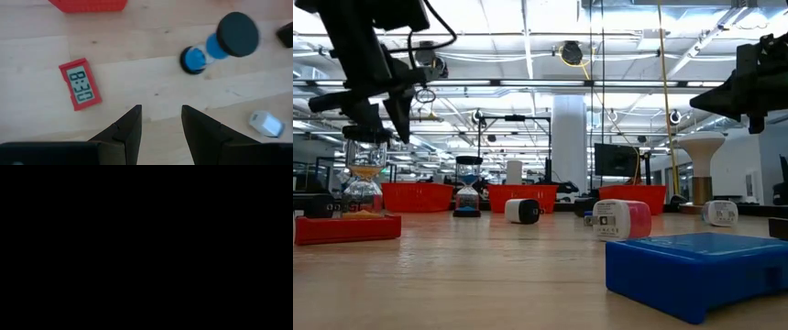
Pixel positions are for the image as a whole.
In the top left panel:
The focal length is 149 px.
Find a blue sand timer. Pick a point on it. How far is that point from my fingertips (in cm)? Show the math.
Where the fingertips would meet: pixel (161, 110), depth ≈ 11.0 cm
Blue sand timer: pixel (215, 45), depth ≈ 15.6 cm
Ahead = object depth - fingertip depth = 15.6 - 11.0 = 4.6 cm
Right of the fingertips ≈ 6.1 cm
Down from the fingertips ≈ -5.9 cm
Straight-line distance = sqrt(ahead^2 + right^2 + down^2) = sqrt(4.6^2 + 6.1^2 + (-5.9)^2) = 9.7 cm
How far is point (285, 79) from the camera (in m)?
0.278
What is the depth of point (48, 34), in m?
0.199
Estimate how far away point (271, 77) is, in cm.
27.2
